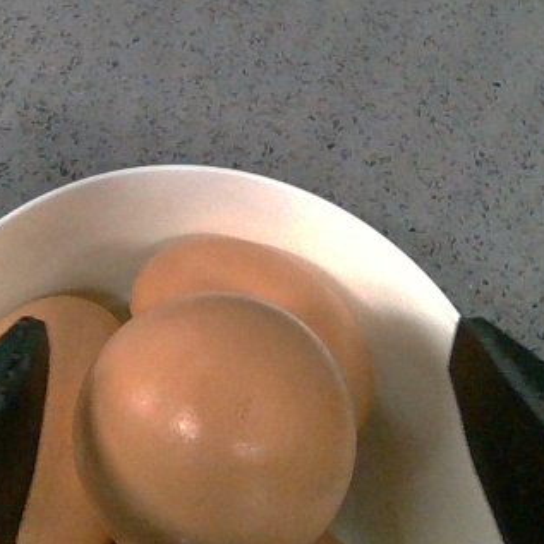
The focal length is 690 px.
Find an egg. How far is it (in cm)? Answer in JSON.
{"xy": [218, 433], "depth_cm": 8.5}
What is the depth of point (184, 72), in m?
0.234
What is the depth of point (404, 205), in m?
0.210
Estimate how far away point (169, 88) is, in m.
0.229
